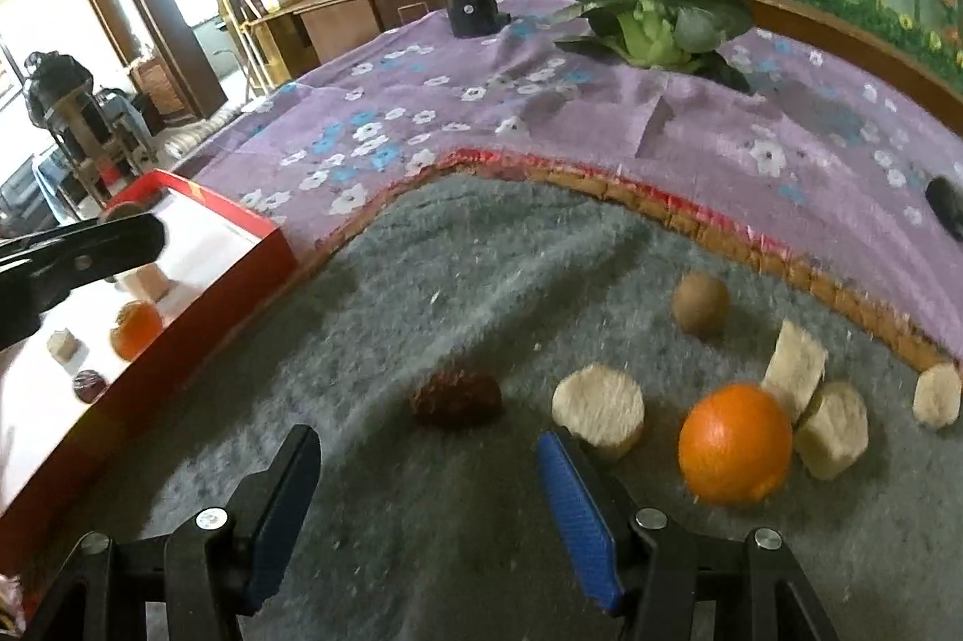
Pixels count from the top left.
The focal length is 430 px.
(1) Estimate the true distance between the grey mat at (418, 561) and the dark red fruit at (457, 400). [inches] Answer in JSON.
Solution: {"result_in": 2.0}
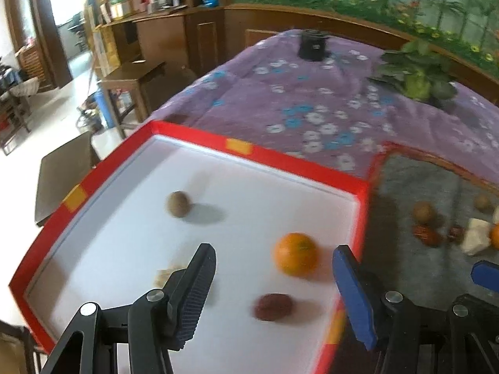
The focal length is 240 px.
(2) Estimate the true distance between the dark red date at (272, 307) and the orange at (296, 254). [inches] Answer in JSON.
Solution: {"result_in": 1.6}
